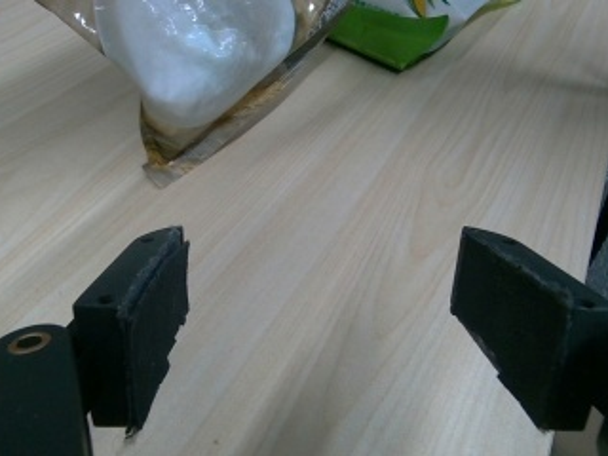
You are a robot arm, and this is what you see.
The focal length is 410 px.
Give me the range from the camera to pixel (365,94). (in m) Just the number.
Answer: 0.259
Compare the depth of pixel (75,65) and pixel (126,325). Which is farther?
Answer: pixel (75,65)
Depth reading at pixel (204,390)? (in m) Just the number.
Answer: 0.147
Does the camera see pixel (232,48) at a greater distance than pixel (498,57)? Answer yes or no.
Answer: no
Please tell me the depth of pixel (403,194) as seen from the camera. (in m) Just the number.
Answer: 0.212
